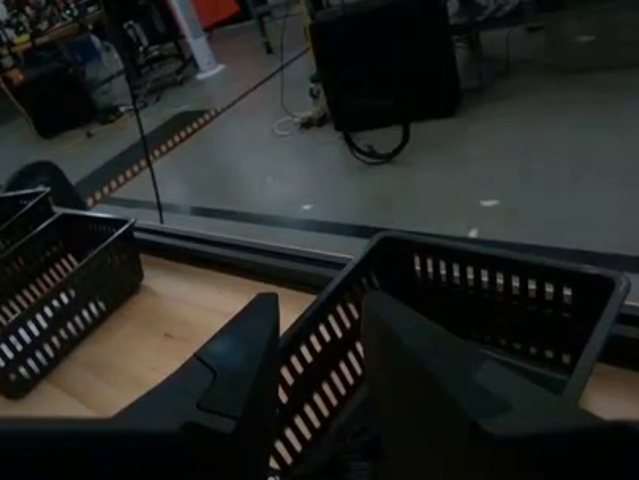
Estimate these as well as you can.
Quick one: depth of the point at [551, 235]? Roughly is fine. 61 in.
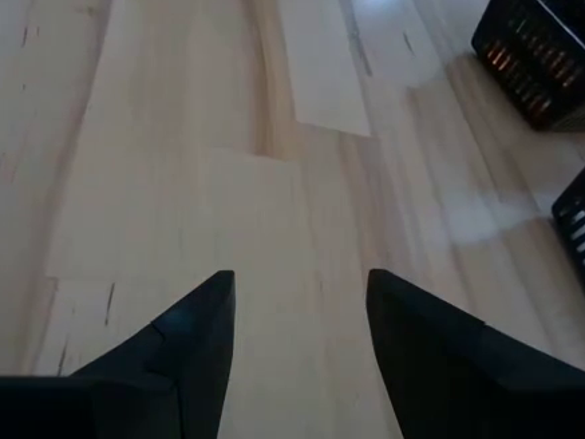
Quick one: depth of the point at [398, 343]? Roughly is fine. 3 in.
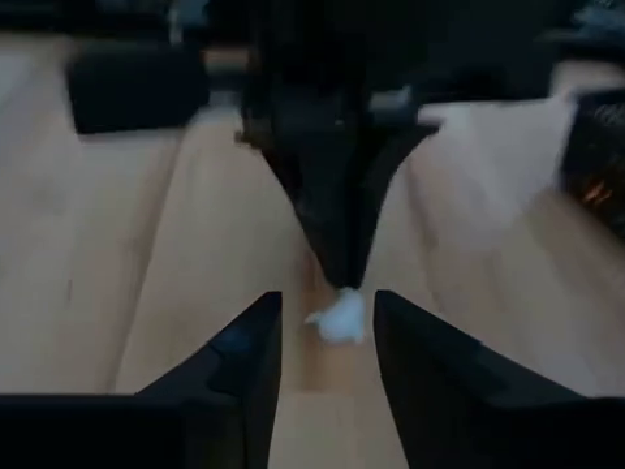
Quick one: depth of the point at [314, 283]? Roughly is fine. 8 in.
